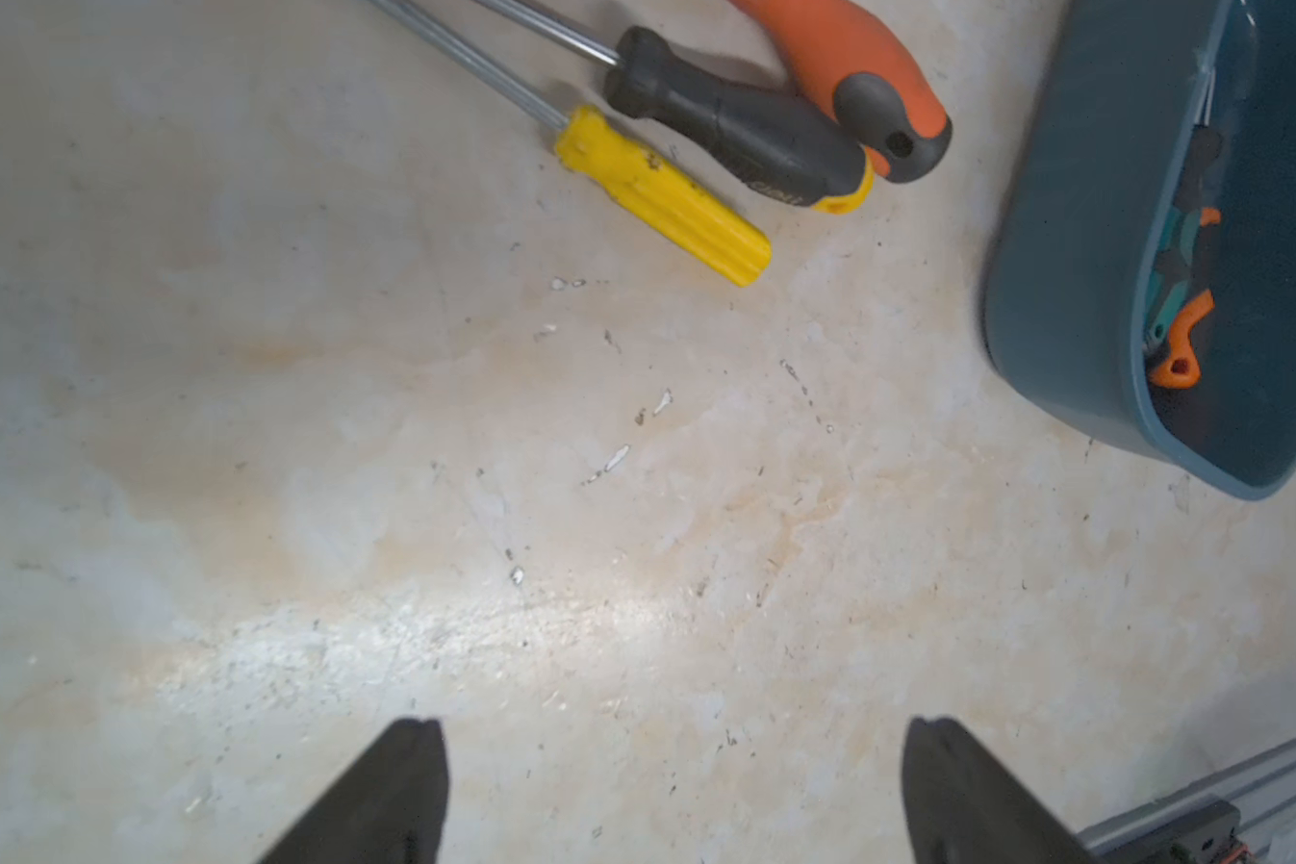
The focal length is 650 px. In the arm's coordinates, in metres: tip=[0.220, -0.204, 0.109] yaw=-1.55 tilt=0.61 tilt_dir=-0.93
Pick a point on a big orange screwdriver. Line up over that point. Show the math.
Big orange screwdriver: pixel (855, 68)
Spot straight below the gripper: (481, 519)
Offset right in the image ≈ 0.104 m
Offset up in the image ≈ 0.118 m
Image right, in the arm's axes = (cos(yaw), sin(yaw)) = (cos(-1.55), sin(-1.55)) = (0.021, -1.000)
Image up, in the arm's axes = (-sin(yaw), cos(yaw)) = (1.000, 0.021)
Move = offset right × image right + offset up × image up = 0.104 × (0.021, -1.000) + 0.118 × (1.000, 0.021) = (0.120, -0.102) m
Target = tip + move = (0.220, -0.204) + (0.120, -0.102) = (0.340, -0.306) m
Length of the move = √(0.120² + (-0.102)²) = 0.157 m
Already lined up (within 0.02 m)? 0.157 ≥ 0.02, so no
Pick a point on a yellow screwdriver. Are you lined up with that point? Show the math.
Yellow screwdriver: pixel (637, 177)
Spot straight below the gripper: (481, 519)
Offset right in the image ≈ 0.040 m
Offset up in the image ≈ 0.086 m
Image right, in the arm's axes = (cos(yaw), sin(yaw)) = (cos(-1.55), sin(-1.55)) = (0.021, -1.000)
Image up, in the arm's axes = (-sin(yaw), cos(yaw)) = (1.000, 0.021)
Move = offset right × image right + offset up × image up = 0.040 × (0.021, -1.000) + 0.086 × (1.000, 0.021) = (0.087, -0.038) m
Target = tip + move = (0.220, -0.204) + (0.087, -0.038) = (0.307, -0.242) m
Length of the move = √(0.087² + (-0.038)²) = 0.095 m
Lined up (within 0.02 m)? 0.095 ≥ 0.02, so no
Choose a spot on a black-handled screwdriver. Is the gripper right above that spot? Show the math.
Black-handled screwdriver: pixel (765, 133)
Spot straight below the gripper: (481, 519)
Offset right in the image ≈ 0.076 m
Offset up in the image ≈ 0.098 m
Image right, in the arm's axes = (cos(yaw), sin(yaw)) = (cos(-1.55), sin(-1.55)) = (0.021, -1.000)
Image up, in the arm's axes = (-sin(yaw), cos(yaw)) = (1.000, 0.021)
Move = offset right × image right + offset up × image up = 0.076 × (0.021, -1.000) + 0.098 × (1.000, 0.021) = (0.100, -0.074) m
Target = tip + move = (0.220, -0.204) + (0.100, -0.074) = (0.320, -0.278) m
Length of the move = √(0.100² + (-0.074)²) = 0.124 m
Lined up (within 0.02 m)? 0.124 ≥ 0.02, so no
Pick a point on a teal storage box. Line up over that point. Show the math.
Teal storage box: pixel (1182, 1)
Spot straight below the gripper: (481, 519)
Offset right in the image ≈ 0.224 m
Offset up in the image ≈ 0.146 m
Image right, in the arm's axes = (cos(yaw), sin(yaw)) = (cos(-1.55), sin(-1.55)) = (0.021, -1.000)
Image up, in the arm's axes = (-sin(yaw), cos(yaw)) = (1.000, 0.021)
Move = offset right × image right + offset up × image up = 0.224 × (0.021, -1.000) + 0.146 × (1.000, 0.021) = (0.151, -0.221) m
Target = tip + move = (0.220, -0.204) + (0.151, -0.221) = (0.371, -0.425) m
Length of the move = √(0.151² + (-0.221)²) = 0.268 m
Already lined up (within 0.02 m)? 0.268 ≥ 0.02, so no
